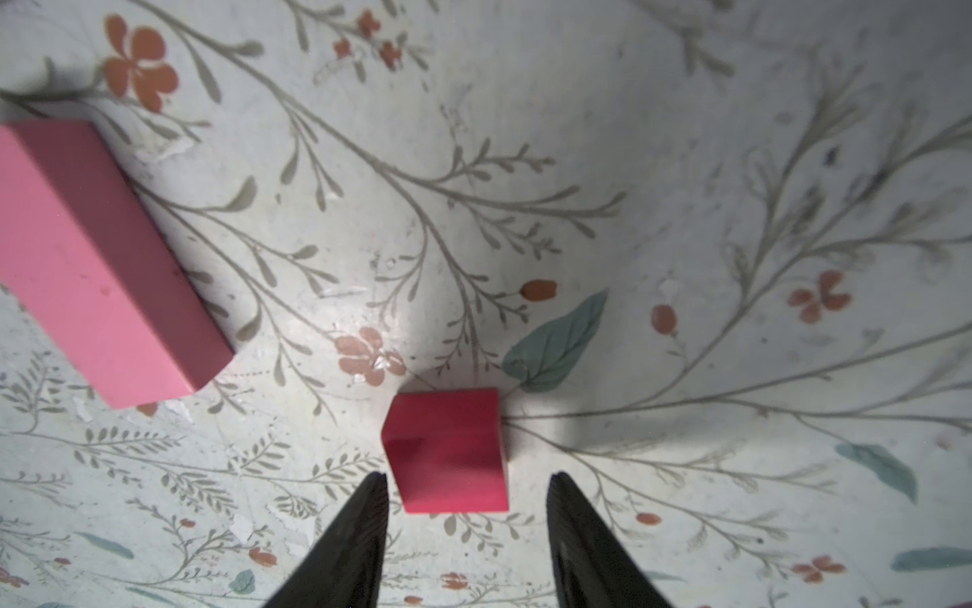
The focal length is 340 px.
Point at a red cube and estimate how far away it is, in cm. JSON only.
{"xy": [440, 431], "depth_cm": 8.5}
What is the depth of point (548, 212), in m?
0.074
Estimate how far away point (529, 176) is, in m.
0.071
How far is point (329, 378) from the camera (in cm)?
9.9
